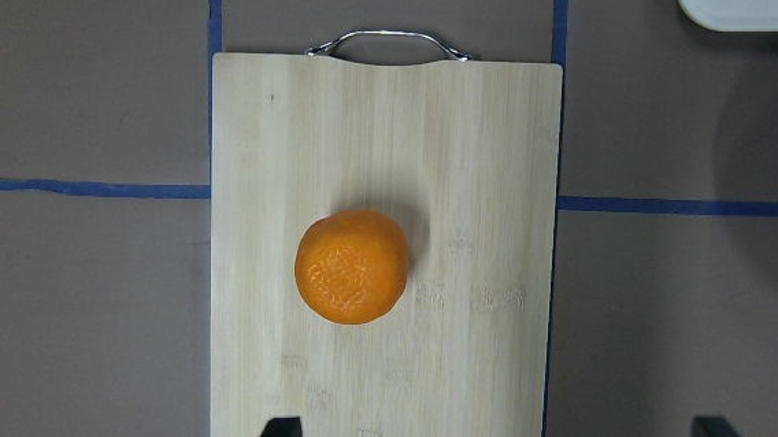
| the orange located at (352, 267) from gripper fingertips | 23 cm |
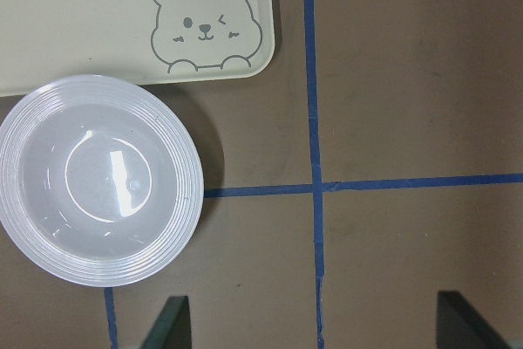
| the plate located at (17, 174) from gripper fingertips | 39 cm |
